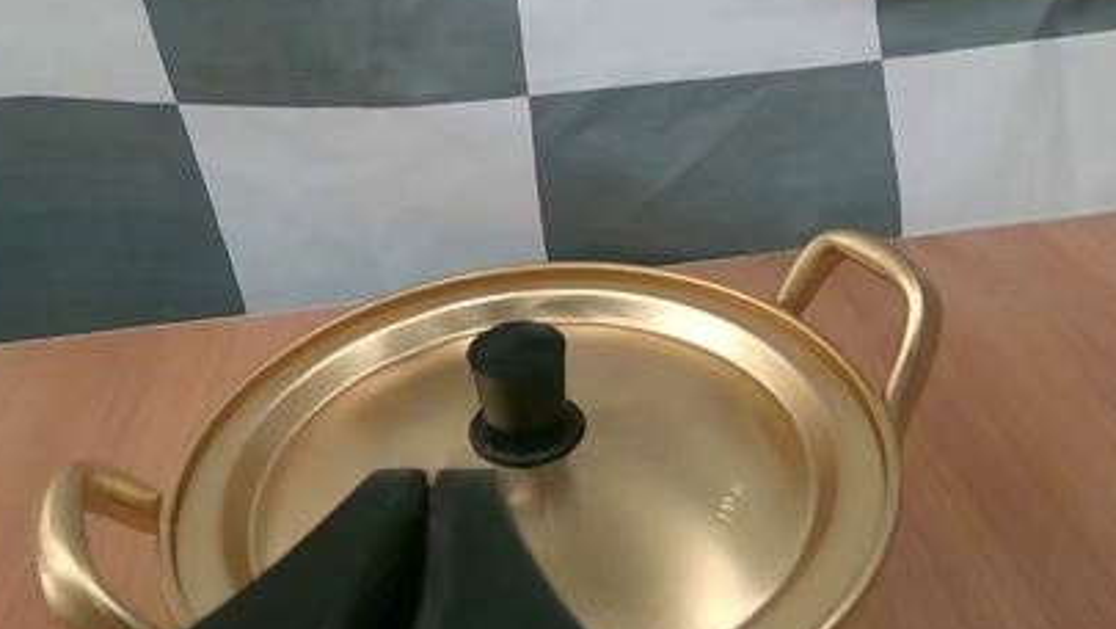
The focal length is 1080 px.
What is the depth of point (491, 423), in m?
0.249
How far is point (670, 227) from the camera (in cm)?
46.7
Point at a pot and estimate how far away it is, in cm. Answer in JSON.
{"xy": [693, 459], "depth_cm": 24.3}
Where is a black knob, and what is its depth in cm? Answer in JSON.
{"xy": [527, 423], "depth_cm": 24.3}
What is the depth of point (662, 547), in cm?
22.2
